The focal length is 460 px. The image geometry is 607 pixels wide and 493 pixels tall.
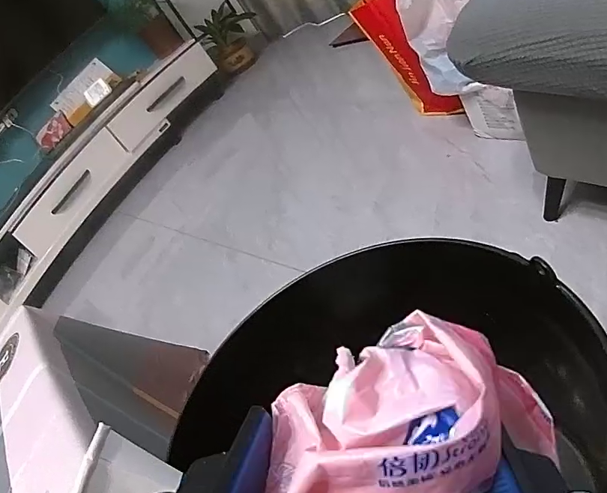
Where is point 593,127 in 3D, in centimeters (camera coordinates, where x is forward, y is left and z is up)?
(49.4, -36.1, 16.4)

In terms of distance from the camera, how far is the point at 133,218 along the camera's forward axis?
1.748 meters

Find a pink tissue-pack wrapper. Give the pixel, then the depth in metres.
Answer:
(398, 465), 0.079 metres

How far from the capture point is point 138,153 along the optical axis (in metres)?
1.958

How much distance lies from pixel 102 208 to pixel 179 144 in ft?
1.468

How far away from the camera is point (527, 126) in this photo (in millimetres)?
584

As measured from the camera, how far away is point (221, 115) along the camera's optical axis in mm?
2002

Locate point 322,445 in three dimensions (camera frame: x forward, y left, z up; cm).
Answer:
(8.6, -0.3, -4.0)

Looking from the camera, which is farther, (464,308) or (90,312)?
(90,312)

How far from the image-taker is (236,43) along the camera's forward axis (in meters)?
2.307

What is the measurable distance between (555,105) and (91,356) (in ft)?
2.358

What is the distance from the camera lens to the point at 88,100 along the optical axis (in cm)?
194.1

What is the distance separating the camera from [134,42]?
6.861 ft

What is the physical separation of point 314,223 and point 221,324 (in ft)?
1.000

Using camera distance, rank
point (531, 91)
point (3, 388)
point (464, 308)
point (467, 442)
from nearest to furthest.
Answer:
point (467, 442), point (464, 308), point (3, 388), point (531, 91)

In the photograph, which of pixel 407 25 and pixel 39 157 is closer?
pixel 407 25

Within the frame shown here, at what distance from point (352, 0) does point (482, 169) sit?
1615mm

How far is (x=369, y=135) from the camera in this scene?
1.198 meters
